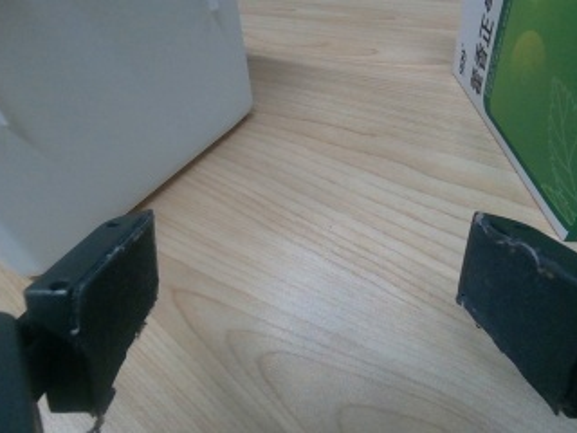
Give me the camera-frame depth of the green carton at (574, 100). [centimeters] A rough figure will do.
13cm.

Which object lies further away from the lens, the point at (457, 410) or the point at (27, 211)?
The point at (27, 211).

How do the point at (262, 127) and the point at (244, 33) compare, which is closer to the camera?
The point at (262, 127).

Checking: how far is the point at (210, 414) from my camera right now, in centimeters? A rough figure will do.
12cm.

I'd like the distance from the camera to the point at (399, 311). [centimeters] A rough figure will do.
14cm.

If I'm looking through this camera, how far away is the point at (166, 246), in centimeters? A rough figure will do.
17cm.

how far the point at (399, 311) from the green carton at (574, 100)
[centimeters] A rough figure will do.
9cm.

